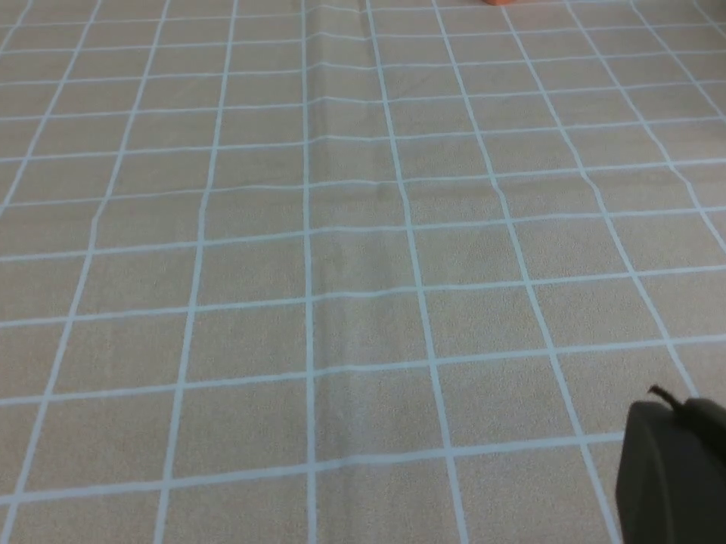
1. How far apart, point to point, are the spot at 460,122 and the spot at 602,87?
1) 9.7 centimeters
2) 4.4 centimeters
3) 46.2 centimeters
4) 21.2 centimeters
1
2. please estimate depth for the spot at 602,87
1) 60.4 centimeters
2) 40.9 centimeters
2
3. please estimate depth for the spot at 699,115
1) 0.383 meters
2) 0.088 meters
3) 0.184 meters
1
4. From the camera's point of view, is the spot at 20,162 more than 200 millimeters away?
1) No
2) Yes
2
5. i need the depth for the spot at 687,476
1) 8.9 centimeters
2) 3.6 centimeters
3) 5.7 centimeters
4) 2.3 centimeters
1
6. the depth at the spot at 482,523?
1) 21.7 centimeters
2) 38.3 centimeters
1
